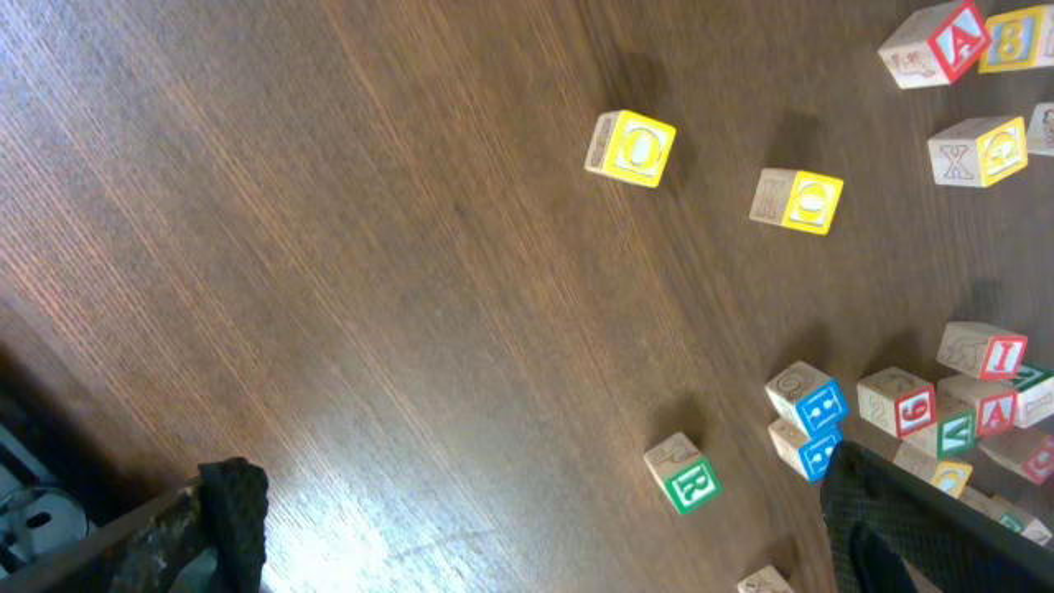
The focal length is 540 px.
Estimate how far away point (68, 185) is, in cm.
24.0
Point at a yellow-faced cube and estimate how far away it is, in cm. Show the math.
Pixel: (628, 155)
Edges: (592, 136), (668, 159)
Span in the image = sqrt((668 - 592)**2 + (159 - 136)**2) = 79 px
Real span ~ 4.0 cm
Depth = focal length * real span / span in the image = 540 * 4.0 / 79 = 27.3 cm
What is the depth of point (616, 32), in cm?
27.1
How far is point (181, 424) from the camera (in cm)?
27.9
